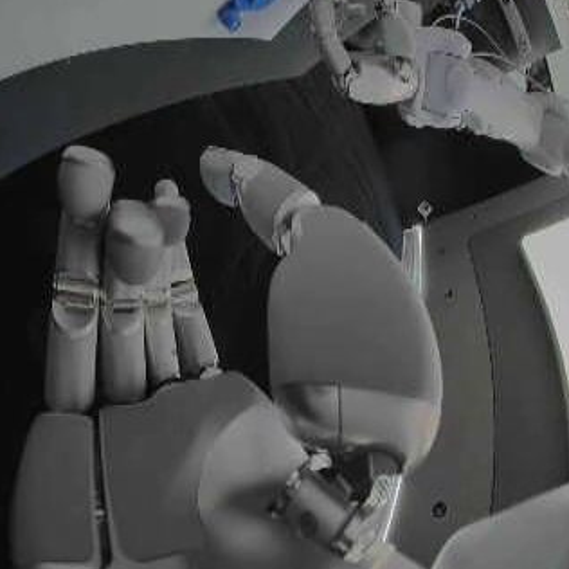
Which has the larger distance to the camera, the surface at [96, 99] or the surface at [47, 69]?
The surface at [96, 99].

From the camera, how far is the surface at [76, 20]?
About 7.2 centimeters.

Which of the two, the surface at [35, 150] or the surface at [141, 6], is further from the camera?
The surface at [35, 150].

